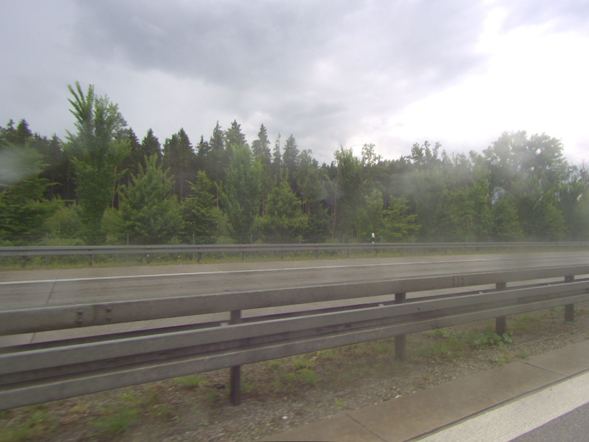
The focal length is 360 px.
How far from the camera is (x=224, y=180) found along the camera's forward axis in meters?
19.6

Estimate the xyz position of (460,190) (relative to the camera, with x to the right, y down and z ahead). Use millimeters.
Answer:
(13431, -2390, 29214)

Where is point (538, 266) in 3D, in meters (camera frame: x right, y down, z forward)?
(3.73, 0.68, 5.51)

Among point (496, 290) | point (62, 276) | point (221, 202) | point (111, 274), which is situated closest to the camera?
point (496, 290)

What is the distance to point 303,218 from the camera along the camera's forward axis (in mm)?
22036

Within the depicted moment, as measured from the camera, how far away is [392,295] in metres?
4.14

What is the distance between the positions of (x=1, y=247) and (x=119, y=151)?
617cm

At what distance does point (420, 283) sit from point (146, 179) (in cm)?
1608

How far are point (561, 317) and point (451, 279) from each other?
3.16 metres

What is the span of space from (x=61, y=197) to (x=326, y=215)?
14.0 metres

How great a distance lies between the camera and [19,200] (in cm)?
1538

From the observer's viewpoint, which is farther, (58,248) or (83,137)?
(83,137)

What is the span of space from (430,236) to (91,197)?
2364 cm

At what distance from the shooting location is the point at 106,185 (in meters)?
16.2

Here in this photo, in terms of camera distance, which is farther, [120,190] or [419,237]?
[419,237]

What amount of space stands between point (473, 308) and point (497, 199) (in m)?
31.5

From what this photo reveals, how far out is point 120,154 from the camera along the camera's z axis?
16.7 meters

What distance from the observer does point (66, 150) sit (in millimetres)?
16345

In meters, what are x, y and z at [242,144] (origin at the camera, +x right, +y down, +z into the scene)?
(-2.82, -3.97, 19.70)

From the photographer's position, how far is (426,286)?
4190mm

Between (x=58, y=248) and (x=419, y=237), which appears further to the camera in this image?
(x=419, y=237)

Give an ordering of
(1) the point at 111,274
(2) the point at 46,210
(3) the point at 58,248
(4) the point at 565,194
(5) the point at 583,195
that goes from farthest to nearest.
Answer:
(5) the point at 583,195 > (4) the point at 565,194 > (2) the point at 46,210 > (3) the point at 58,248 > (1) the point at 111,274

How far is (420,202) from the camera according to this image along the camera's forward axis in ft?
87.5
